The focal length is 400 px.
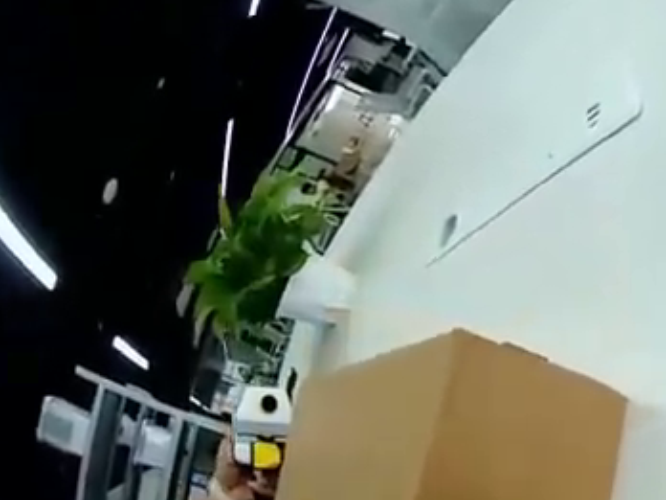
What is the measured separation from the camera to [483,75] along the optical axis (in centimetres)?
57.5

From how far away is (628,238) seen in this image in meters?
0.171

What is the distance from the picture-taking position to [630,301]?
0.154 m

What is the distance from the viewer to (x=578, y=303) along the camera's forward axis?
19.1 centimetres

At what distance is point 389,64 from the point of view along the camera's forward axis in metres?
4.948

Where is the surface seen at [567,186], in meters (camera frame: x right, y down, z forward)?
(0.159, -0.051, 0.246)

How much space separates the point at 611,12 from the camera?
0.267 meters

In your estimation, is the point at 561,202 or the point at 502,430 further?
the point at 561,202

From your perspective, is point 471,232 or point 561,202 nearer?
point 561,202

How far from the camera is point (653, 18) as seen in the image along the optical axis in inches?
8.02

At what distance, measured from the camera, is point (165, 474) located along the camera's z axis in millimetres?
1897

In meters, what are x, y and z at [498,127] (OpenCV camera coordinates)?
(0.179, -0.148, 0.421)

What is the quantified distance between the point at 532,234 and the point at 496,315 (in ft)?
0.215

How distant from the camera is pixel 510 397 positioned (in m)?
0.108

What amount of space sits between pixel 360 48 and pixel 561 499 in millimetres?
5666

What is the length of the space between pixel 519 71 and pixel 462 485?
19.01 inches

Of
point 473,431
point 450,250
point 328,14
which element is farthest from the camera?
point 328,14

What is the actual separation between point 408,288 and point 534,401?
1.260 feet

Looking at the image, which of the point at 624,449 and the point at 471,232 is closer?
the point at 624,449

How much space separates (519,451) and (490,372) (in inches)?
1.06

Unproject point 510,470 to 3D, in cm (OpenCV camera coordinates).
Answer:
(5.1, 6.5, 9.9)

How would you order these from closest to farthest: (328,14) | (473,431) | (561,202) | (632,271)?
(473,431) → (632,271) → (561,202) → (328,14)

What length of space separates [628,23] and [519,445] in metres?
0.344
